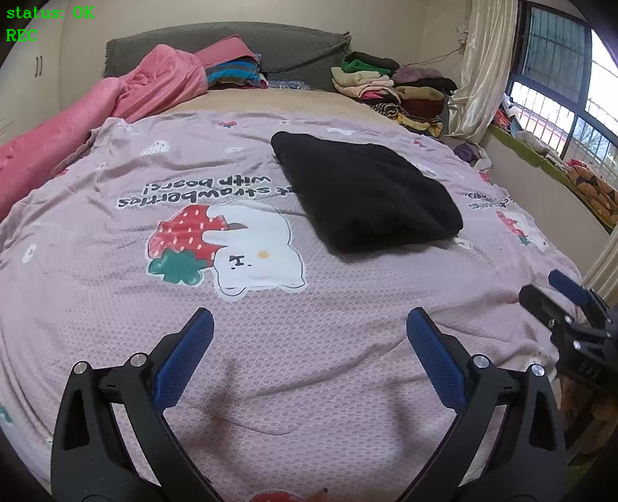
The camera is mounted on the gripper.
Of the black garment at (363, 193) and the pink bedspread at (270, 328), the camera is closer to the pink bedspread.
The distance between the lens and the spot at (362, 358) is 15.0 cm.
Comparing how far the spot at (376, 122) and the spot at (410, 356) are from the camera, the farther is the spot at (376, 122).
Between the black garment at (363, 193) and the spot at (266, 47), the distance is 202.7 cm.
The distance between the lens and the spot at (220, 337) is 14.6 cm.
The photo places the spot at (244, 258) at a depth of 21.0 cm.
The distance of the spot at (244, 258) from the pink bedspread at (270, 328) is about 7.7 cm.
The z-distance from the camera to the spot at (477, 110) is 123.8 cm.
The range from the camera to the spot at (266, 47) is 142.5 cm.
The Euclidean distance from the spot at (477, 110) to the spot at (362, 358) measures 198.3 cm.
